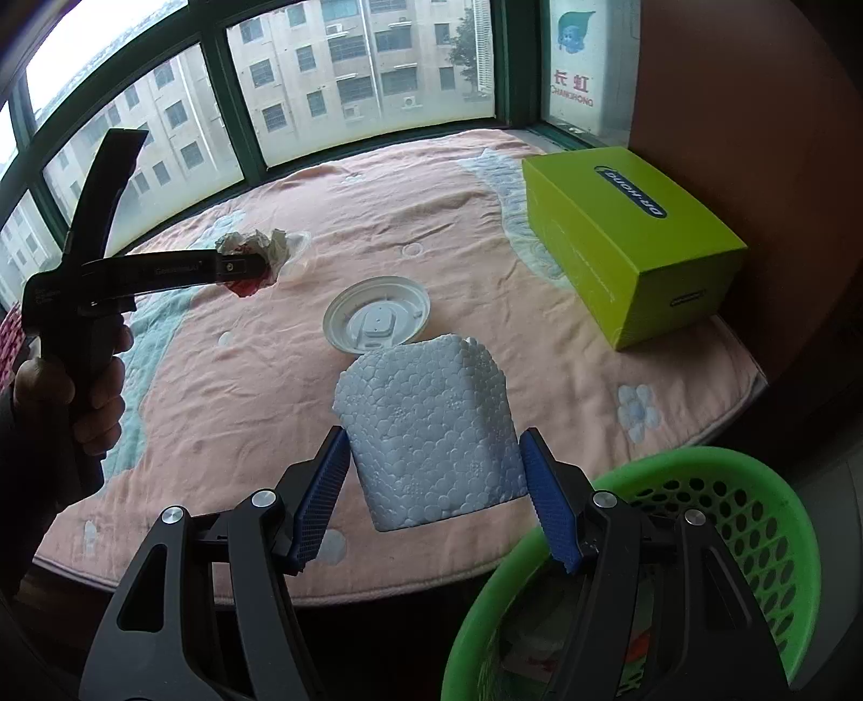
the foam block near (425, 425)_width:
5.9 centimetres.
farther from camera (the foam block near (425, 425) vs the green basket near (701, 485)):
The green basket.
